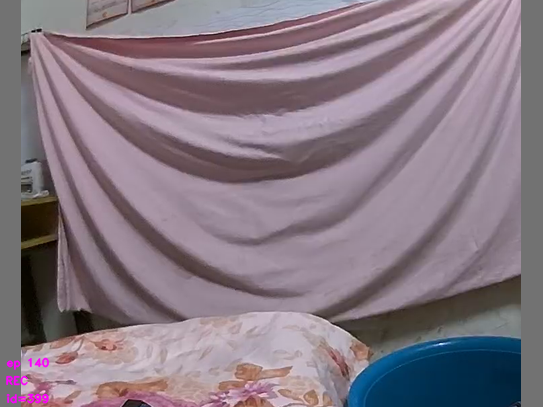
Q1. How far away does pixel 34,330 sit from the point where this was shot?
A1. 148 cm

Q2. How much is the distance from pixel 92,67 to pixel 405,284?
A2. 128 cm

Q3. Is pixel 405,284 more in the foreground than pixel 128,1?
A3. yes

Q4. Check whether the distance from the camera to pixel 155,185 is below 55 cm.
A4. no

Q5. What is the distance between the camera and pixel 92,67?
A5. 133 cm

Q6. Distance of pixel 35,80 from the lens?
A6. 132 cm

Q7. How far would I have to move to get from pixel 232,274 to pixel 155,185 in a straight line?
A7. 38 cm

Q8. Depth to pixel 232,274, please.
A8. 122 cm

